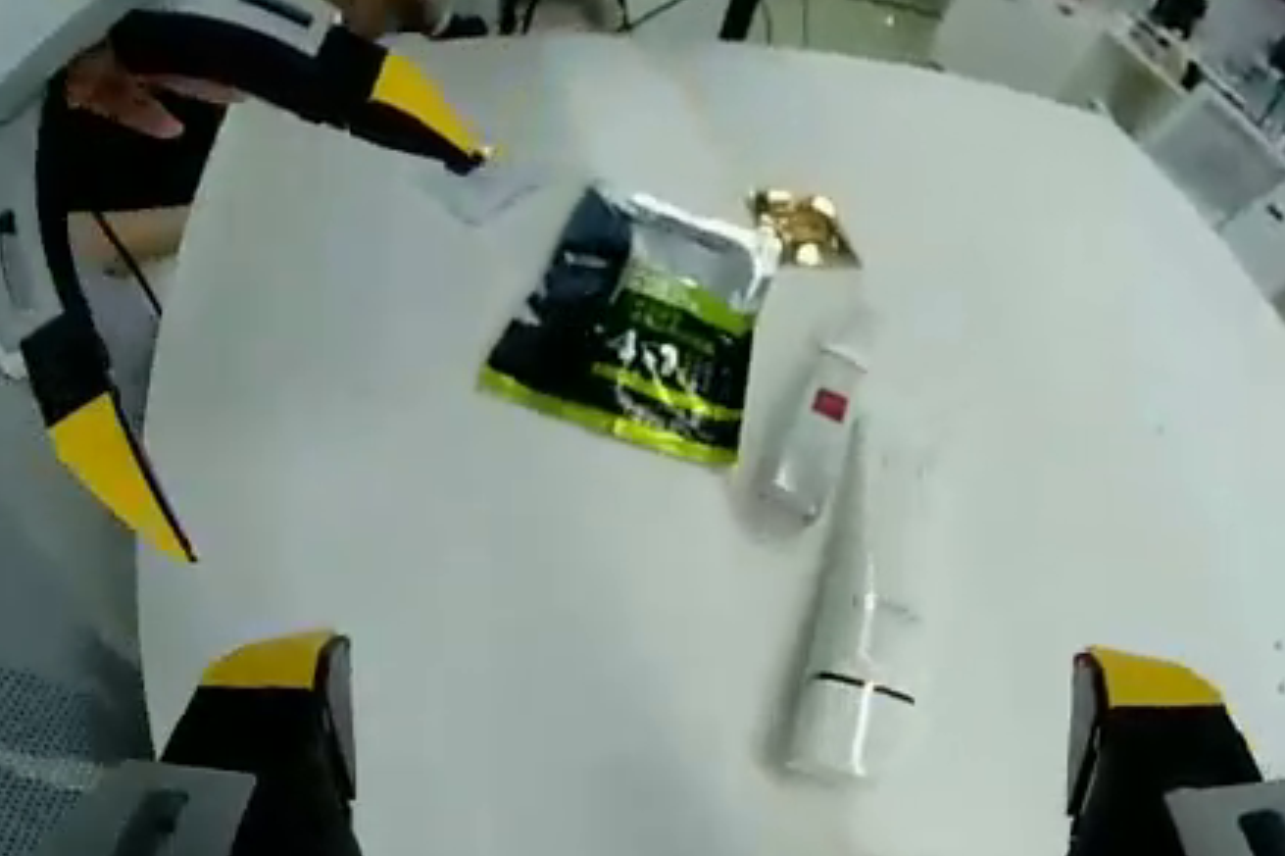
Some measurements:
- If the goal is to get the white tube farther from the photo's vertical midline, should I tap its right or left side?
= left
- Is the white tube's center x pixel coordinate greater than the green packet at pixel x=636, y=333's?
= yes
